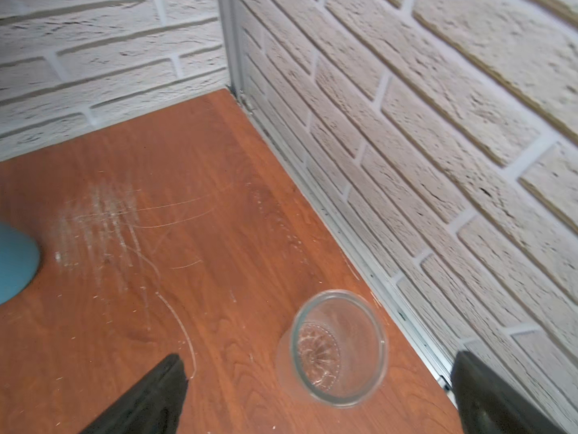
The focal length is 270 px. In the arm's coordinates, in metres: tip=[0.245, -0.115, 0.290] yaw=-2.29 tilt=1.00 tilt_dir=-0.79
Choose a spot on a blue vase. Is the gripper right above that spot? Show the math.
Blue vase: at (3, 267)
Spot straight below the gripper: (289, 379)
Error right in the image ≈ -0.342 m
Error up in the image ≈ 0.107 m
Image right, in the arm's axes = (cos(yaw), sin(yaw)) = (cos(-2.29), sin(-2.29)) = (-0.659, -0.752)
Image up, in the arm's axes = (-sin(yaw), cos(yaw)) = (0.752, -0.659)
Move = error right * image right + error up * image up = -0.342 * (-0.659, -0.752) + 0.107 * (0.752, -0.659) = (0.306, 0.187) m
Target = tip + move = (0.245, -0.115) + (0.306, 0.187) = (0.551, 0.072) m
Length of the move = sqrt(0.306^2 + 0.187^2) = 0.359 m
Lined up (within 0.02 m)? 0.359 >= 0.02, so no
